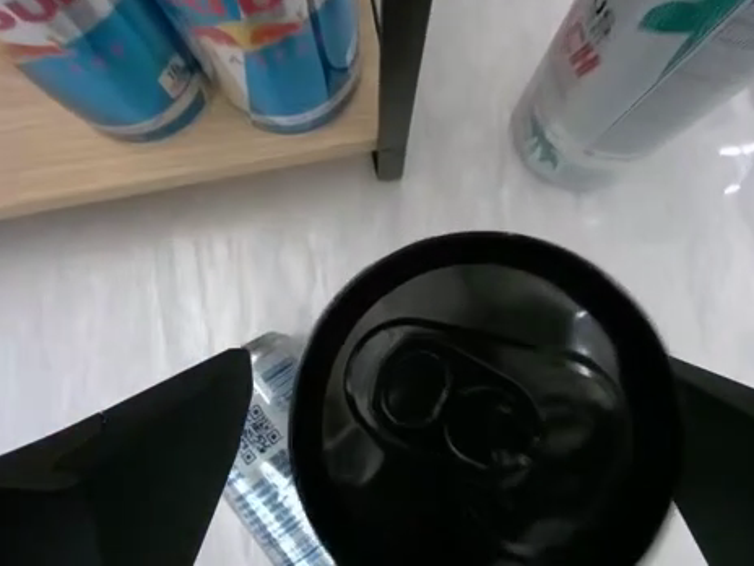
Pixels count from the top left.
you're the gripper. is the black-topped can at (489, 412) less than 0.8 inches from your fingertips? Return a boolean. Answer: False
